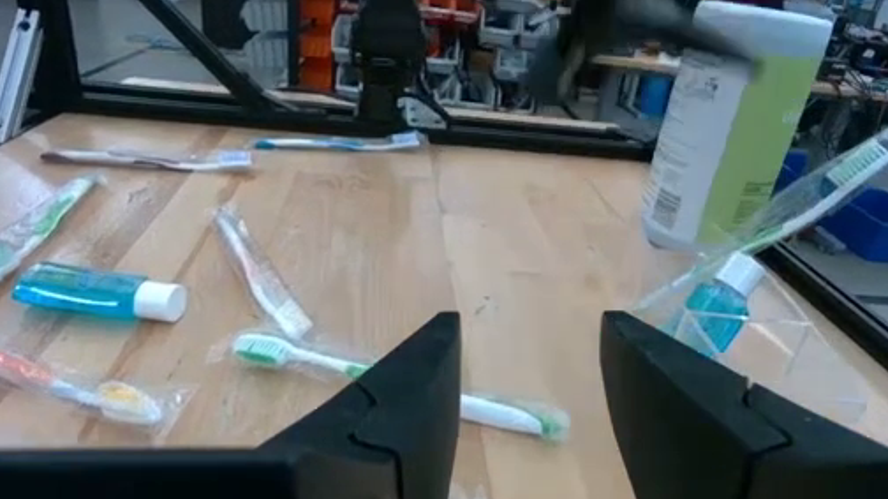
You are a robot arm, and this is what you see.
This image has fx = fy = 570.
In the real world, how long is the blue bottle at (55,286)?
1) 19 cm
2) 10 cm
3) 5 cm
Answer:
2)
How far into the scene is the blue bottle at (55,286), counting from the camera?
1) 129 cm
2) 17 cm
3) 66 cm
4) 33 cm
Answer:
4)
